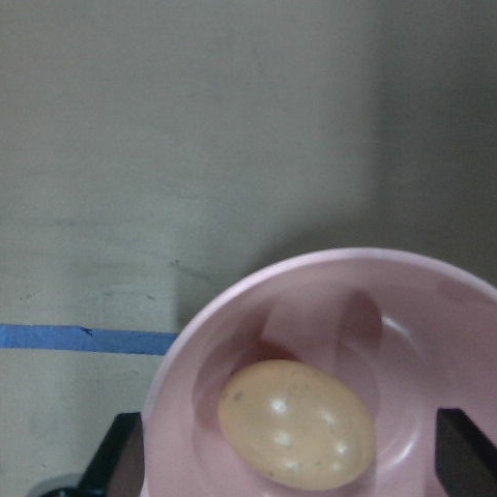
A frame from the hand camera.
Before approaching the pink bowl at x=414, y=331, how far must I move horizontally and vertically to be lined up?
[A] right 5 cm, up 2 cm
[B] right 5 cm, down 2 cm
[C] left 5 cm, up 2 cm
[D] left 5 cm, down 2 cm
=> A
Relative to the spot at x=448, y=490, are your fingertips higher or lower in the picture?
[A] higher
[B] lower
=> A
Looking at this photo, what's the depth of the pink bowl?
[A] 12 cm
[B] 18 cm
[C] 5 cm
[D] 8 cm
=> B
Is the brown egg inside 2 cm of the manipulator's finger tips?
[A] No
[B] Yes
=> B
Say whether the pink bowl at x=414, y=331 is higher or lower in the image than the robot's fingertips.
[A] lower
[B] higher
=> B
